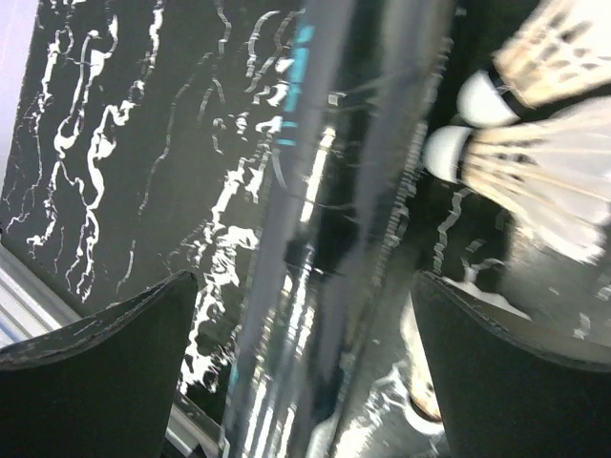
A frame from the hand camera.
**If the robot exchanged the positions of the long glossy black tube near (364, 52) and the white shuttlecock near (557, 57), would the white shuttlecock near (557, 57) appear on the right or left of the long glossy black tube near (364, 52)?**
left

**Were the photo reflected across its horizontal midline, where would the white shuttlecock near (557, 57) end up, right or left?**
right

